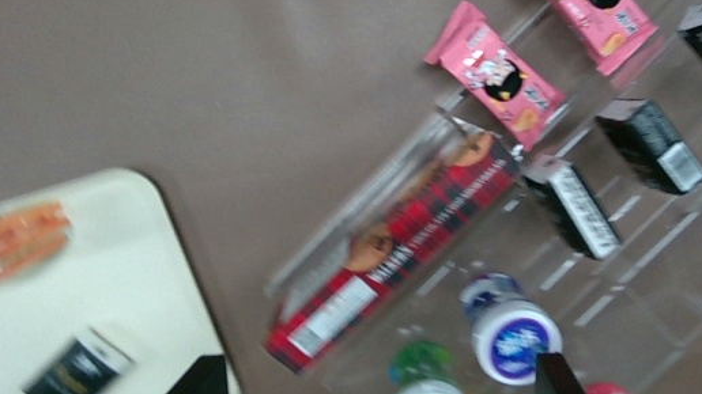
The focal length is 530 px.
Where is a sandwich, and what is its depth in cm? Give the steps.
Position in the image: (19, 239)
Edges: (5, 214), (29, 267)
Apparent size = sqrt((29 - 5)^2 + (267 - 214)^2) = 58 px
Actual size ≈ 5.0 cm
Depth = focal length * actual size / apparent size = 530 * 5.0 / 58 = 45.7 cm
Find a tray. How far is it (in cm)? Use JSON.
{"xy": [99, 273], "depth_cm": 48.5}
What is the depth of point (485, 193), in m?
0.392
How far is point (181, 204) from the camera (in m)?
0.483
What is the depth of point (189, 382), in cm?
12.2
